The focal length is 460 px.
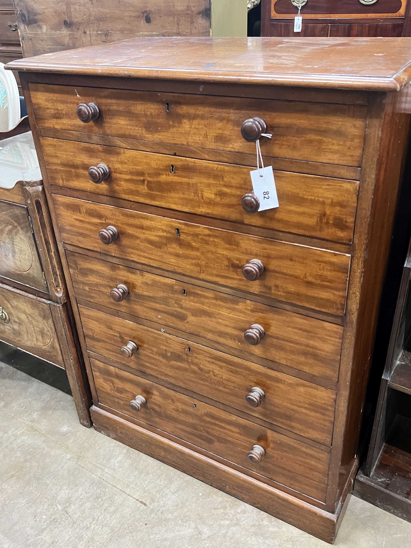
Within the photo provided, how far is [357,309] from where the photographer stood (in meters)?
1.01

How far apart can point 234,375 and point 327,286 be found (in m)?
0.42

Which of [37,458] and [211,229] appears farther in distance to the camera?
[37,458]

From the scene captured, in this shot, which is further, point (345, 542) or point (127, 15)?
point (127, 15)

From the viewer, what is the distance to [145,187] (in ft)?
3.84

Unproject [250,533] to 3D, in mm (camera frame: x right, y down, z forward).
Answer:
(135, 772, 1380)

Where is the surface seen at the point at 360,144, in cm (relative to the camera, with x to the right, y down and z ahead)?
(28, -24, 85)

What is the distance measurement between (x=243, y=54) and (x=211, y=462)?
1.20 meters

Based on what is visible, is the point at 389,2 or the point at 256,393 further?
the point at 389,2

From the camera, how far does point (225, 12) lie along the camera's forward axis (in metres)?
1.59

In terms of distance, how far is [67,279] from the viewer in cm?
152

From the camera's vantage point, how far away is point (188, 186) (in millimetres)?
1096

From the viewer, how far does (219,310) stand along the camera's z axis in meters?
1.22

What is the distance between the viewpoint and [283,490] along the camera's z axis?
4.50 feet

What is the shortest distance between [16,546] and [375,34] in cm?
214

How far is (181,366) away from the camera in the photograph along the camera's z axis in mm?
1402

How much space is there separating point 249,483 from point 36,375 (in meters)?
1.08

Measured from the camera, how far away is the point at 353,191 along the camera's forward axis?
0.90 meters

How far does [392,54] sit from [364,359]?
73cm

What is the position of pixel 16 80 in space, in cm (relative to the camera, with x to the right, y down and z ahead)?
(-96, -98, 235)

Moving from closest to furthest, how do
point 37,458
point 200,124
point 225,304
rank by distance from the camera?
point 200,124, point 225,304, point 37,458

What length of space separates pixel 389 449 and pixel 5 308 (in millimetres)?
1456

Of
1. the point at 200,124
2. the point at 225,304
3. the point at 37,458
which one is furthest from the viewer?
the point at 37,458
